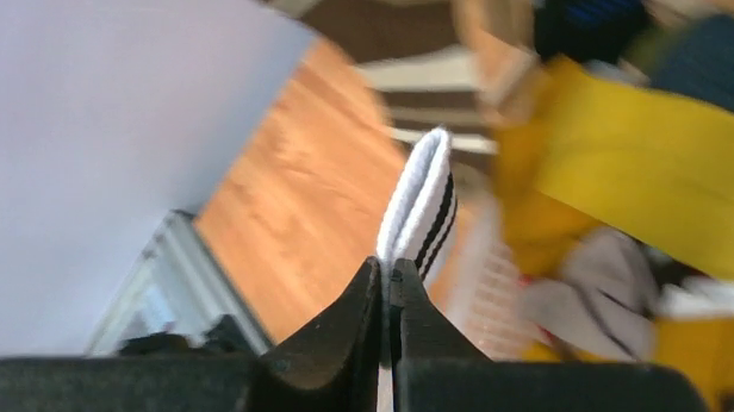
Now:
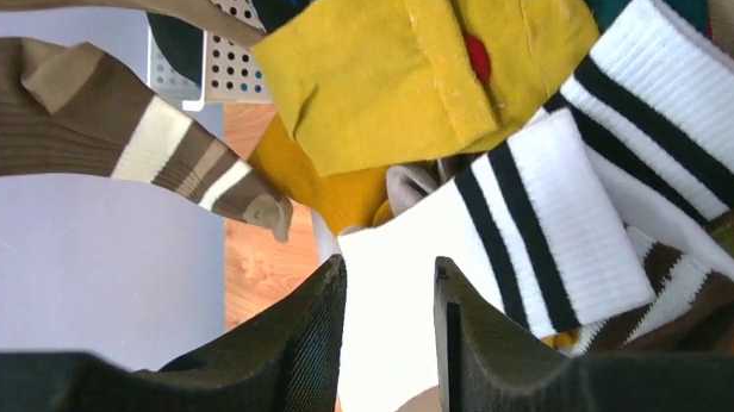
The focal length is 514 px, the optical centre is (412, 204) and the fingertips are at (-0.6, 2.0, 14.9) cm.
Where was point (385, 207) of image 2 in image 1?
[562, 245]
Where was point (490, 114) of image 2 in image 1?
out of view
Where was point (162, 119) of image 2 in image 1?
[453, 67]
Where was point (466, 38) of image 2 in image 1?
out of view
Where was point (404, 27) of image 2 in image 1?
out of view
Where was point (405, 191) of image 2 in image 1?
[622, 259]
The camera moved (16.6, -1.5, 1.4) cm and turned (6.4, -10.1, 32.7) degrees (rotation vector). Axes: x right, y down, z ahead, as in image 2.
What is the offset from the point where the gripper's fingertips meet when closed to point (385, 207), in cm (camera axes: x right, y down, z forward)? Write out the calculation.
In image 1: (562, 245)
Lens distortion: small
Without the rotation = (562, 245) rotated by (-6.4, 10.1, -32.7) degrees = (678, 184)
Disparity in x = 678 - 385 = 293 px
Pixels from centre = 678 - 412 = 266 px
Depth = (focal length * move right - pixels from centre * move ahead) / disparity = (514 * 16.6 - 266 * 1.4) / 293 = (8532.4 - 372.4) / 293 = 8160 / 293 = 27.8 cm
Right of the camera = (x - centre x) * depth / focal length = (385 - 412) * 27.8 / 514 = -1.5 cm
Down from the camera = (y - centre y) * depth / focal length = (207 - 204) * 27.8 / 514 = 0.2 cm
From the fingertips = (right, down, depth) - fingertips = (-1.5, 0.2, 27.8) - (-0.6, 2.0, 14.9) = (-0.9, -1.8, 12.9) cm
Is that point where the fingertips would close? no
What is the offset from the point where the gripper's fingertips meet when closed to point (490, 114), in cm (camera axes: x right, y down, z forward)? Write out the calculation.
In image 1: out of view, so can't triangulate
Depth by eye ~ 19.5 cm
Right of the camera = (x - centre x) * depth / focal length = (490 - 412) * 19.5 / 514 = 3.0 cm
Down from the camera = (y - centre y) * depth / focal length = (114 - 204) * 19.5 / 514 = -3.4 cm
From the fingertips = (right, down, depth) - fingertips = (3.0, -3.4, 19.5) - (-0.6, 2.0, 14.9) = (3.6, -5.4, 4.6) cm
Is that point where the fingertips would close? no
